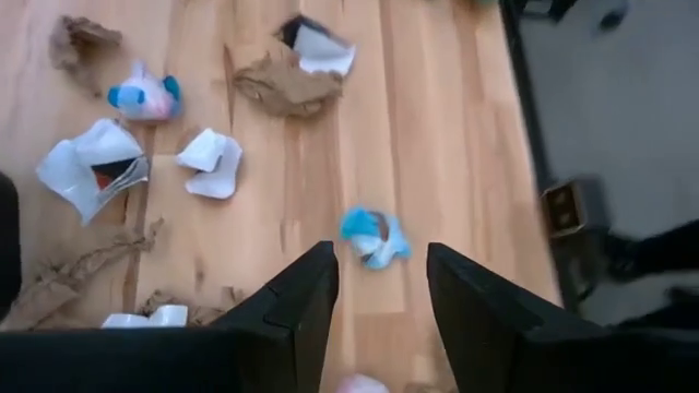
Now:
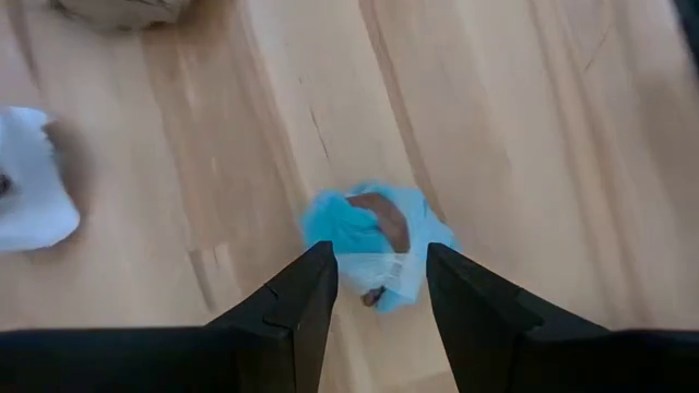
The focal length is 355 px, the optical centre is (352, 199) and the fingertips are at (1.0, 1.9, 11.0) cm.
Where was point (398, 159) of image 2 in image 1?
[390, 202]
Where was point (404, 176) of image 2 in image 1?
[391, 210]
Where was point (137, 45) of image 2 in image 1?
[282, 122]
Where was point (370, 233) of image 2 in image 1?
[373, 224]
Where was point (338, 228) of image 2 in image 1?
[360, 219]
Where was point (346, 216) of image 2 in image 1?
[365, 215]
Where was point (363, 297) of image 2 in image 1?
[361, 257]
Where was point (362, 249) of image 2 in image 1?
[367, 233]
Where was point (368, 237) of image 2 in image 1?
[372, 225]
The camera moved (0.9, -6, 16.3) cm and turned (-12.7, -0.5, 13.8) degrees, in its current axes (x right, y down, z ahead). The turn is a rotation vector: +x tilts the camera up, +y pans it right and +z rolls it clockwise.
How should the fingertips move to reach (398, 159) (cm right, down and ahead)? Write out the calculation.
In image 1: (390, 202)
Lens distortion: small
Corrected for the turn = (390, 202) rotated by (12.7, 0.5, -13.8) degrees = (384, 113)
Parallax in y = 113 − 159 = -46 px
Pixels from centre = 113 − 199 = -86 px
Depth = (focal length × move down − pixels from centre × move ahead) / parallax = (355 × (-6) − (-86) × 16.3) / (-46) = (-2130 − (-1401.8)) / (-46) = -728.2 / (-46) = 15.8 cm
Right of the camera = (x − centre x) × depth / focal length = (398 − 352) × 15.8 / 355 = 2.0 cm
Down from the camera = (y − centre y) × depth / focal length = (159 − 199) × 15.8 / 355 = -1.8 cm
Offset = (right, down, depth) − fingertips = (2.0, -1.8, 15.8) − (1.0, 1.9, 11.0) = (1.0, -3.7, 4.8) cm
Between the fingers? no
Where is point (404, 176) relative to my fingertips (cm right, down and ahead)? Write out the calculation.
In image 1: (391, 210)
Lens distortion: small
Corrected for the turn = (391, 210) rotated by (12.7, 0.5, -13.8) degrees = (387, 121)
Parallax in y = 121 − 176 = -55 px
Pixels from centre = 121 − 199 = -78 px
Depth = (focal length × move down − pixels from centre × move ahead) / parallax = (355 × (-6) − (-78) × 16.3) / (-55) = (-2130 − (-1271.4)) / (-55) = -858.6 / (-55) = 15.6 cm
Right of the camera = (x − centre x) × depth / focal length = (404 − 352) × 15.6 / 355 = 2.3 cm
Down from the camera = (y − centre y) × depth / focal length = (176 − 199) × 15.6 / 355 = -1.0 cm
Offset = (right, down, depth) − fingertips = (2.3, -1.0, 15.6) − (1.0, 1.9, 11.0) = (1.3, -2.9, 4.6) cm
Between the fingers? no
